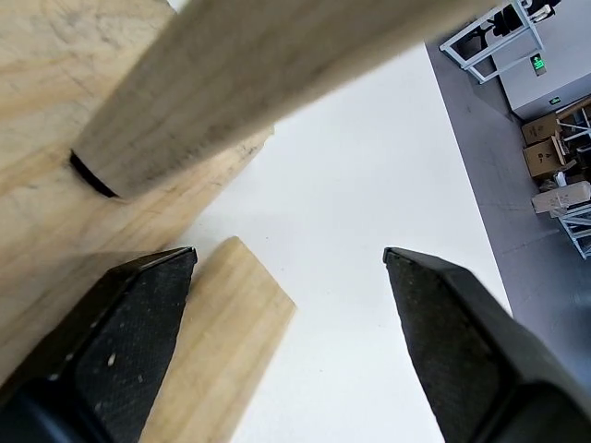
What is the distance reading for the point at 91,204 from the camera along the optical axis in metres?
0.087

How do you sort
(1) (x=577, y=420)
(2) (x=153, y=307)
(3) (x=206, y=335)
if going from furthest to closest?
(3) (x=206, y=335) > (2) (x=153, y=307) > (1) (x=577, y=420)

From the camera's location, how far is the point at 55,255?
0.080 meters

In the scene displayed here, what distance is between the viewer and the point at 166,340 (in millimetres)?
80

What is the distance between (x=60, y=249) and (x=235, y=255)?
2.25 inches

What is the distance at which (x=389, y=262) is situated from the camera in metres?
0.093

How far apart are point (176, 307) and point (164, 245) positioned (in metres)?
0.026

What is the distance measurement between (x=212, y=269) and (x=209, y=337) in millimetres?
25

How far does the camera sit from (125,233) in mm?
93

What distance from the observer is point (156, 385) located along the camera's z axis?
2.99 inches

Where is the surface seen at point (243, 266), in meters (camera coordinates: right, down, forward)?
(-0.021, 0.012, 0.120)

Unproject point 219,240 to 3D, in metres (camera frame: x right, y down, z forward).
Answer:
(-0.030, 0.001, 0.116)

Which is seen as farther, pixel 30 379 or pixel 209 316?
pixel 209 316

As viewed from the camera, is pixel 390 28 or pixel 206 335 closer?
pixel 390 28

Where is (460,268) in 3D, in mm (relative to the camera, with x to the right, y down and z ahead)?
(44, 8, 73)

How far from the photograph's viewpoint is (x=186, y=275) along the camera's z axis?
0.085 meters

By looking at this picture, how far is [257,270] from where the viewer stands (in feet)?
0.408

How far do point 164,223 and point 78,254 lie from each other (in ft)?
0.088

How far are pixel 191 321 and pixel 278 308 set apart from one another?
0.039 meters

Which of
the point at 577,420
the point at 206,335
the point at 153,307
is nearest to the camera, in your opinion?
the point at 577,420

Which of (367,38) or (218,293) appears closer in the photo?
(367,38)

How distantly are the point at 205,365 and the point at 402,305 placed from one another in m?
0.070

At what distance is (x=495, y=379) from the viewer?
61mm
